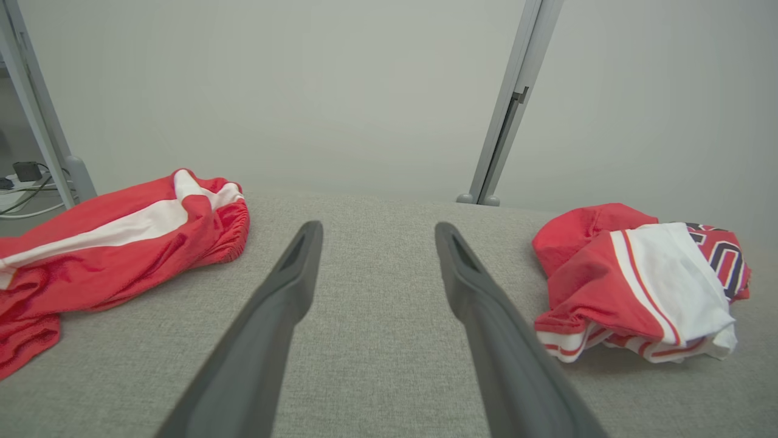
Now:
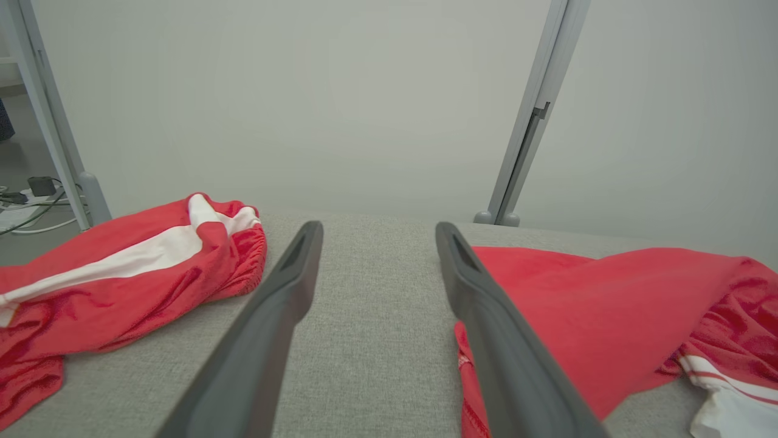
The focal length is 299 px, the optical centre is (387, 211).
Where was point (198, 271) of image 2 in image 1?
[183, 238]
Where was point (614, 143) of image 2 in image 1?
[590, 127]
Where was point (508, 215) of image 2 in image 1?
[489, 197]
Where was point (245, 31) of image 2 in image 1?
[228, 13]
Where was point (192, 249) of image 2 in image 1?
[179, 221]
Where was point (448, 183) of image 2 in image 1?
[431, 166]
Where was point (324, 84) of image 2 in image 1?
[308, 67]
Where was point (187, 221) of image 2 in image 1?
[173, 196]
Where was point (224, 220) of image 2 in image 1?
[209, 195]
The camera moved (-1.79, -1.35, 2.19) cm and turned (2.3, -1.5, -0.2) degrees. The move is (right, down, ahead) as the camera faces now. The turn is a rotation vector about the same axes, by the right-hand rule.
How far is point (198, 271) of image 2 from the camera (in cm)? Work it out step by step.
In image 1: (183, 238)
Lens distortion: small
Without the rotation = (183, 238) rotated by (-2.3, 1.5, 0.2) degrees = (193, 249)
Parallax in y = 249 - 271 = -22 px
Pixels from centre = 249 - 211 = 38 px
Depth = (focal length × move down - pixels from centre × move ahead) / parallax = (299 × (-1.35) - 38 × 2.19) / (-22) = (-403.65 - 83.22) / (-22) = -486.87 / (-22) = 22.1 cm
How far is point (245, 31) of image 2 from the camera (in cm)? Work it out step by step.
In image 1: (228, 13)
Lens distortion: small
Without the rotation = (228, 13) rotated by (-2.3, 1.5, 0.2) degrees = (242, 32)
Parallax in x = 242 - 245 = -3 px, too small to triangulate
Depth ≈ 55.0 cm
